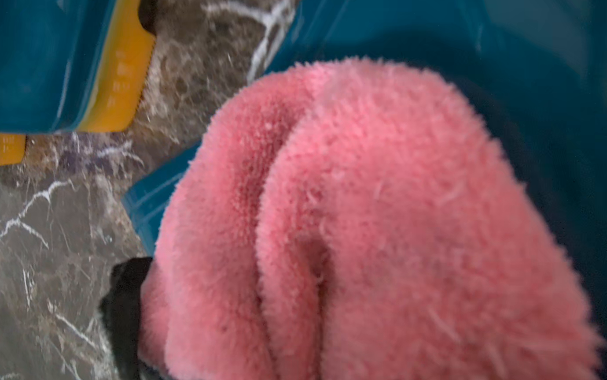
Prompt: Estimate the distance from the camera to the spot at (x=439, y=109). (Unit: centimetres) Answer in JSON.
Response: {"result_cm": 7.3}

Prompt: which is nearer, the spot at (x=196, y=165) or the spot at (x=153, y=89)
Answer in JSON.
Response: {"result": "spot at (x=196, y=165)"}

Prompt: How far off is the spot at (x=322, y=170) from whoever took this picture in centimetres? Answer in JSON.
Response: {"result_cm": 8.3}

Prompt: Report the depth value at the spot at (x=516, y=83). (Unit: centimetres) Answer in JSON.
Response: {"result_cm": 8.1}

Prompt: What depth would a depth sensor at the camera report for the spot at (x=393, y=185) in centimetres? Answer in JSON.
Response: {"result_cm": 7.6}

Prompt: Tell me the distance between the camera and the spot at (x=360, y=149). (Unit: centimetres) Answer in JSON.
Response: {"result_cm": 7.9}

